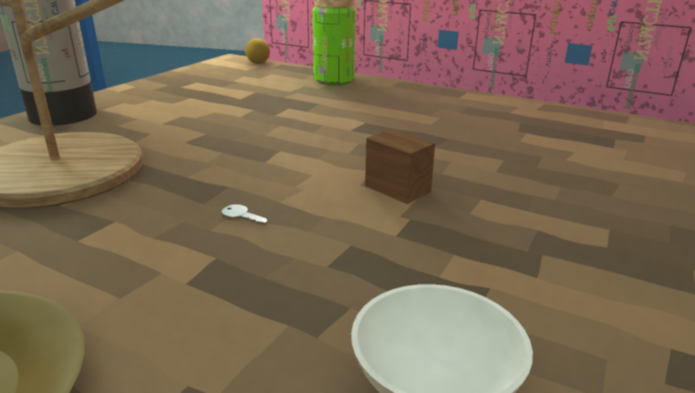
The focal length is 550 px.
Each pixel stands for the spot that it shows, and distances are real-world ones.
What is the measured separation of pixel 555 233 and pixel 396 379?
0.208 meters

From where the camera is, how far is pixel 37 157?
20.31 inches

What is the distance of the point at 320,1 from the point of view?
750 millimetres

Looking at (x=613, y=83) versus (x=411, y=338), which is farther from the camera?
(x=613, y=83)

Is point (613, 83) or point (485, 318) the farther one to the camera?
point (613, 83)

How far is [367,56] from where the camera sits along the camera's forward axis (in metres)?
0.981

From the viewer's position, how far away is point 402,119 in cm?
66.6

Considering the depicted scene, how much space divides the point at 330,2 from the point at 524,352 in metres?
0.594

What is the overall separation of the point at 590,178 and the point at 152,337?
0.412 metres

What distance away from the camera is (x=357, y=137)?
2.009 ft

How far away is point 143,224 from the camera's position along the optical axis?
0.433 m

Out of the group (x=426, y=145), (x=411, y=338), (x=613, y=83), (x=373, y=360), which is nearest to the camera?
(x=373, y=360)

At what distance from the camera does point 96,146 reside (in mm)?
541

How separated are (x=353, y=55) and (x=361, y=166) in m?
0.307

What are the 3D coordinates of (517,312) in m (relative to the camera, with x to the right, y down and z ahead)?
(0.106, 0.072, 0.341)

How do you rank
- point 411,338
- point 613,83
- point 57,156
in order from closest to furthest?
point 411,338 → point 57,156 → point 613,83

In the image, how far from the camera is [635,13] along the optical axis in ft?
2.474

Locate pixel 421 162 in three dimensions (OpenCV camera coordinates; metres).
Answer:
(0.063, -0.029, 0.464)

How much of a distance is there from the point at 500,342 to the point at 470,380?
26 millimetres

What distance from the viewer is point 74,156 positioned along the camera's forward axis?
51.8cm

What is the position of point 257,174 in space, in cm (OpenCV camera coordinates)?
(-8.5, -2.1, 52.0)

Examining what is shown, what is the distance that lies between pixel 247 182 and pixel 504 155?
265 millimetres
